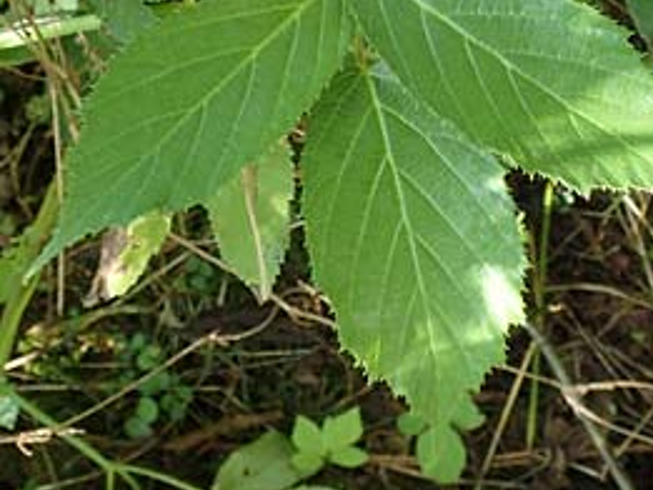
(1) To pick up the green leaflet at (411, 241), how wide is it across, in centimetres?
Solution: Roughly 4.8 centimetres.
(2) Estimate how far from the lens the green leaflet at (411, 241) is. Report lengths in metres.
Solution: Roughly 0.521 metres.
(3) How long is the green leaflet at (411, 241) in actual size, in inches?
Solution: Roughly 3.3 inches.
